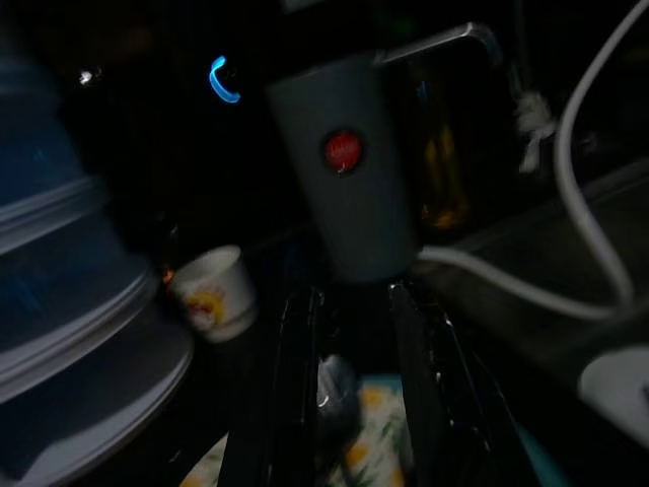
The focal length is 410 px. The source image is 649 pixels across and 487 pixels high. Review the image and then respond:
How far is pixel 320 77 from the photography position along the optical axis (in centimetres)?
38.1

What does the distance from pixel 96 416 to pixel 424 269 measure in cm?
36.7

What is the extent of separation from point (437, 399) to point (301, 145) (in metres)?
0.372

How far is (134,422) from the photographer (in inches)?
14.51

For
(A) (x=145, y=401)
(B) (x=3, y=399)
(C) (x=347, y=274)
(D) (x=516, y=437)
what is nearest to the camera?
(D) (x=516, y=437)

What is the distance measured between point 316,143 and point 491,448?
1.231ft

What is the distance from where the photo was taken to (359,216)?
1.478ft

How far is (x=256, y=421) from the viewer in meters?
0.067

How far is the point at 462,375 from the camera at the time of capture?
2.83 inches

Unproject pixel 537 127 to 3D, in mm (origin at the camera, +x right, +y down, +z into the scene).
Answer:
(264, -146, 515)

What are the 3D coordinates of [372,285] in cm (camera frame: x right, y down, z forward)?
(5.1, 4.8, 47.3)

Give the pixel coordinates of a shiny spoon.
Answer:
[336, 391]

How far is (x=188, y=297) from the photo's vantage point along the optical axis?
0.447 metres

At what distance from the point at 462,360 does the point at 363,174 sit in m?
0.365

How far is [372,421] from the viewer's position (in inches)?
10.12

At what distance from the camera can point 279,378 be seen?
0.072 m

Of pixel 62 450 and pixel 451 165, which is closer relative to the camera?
pixel 62 450

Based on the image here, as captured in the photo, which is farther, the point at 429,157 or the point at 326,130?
the point at 429,157
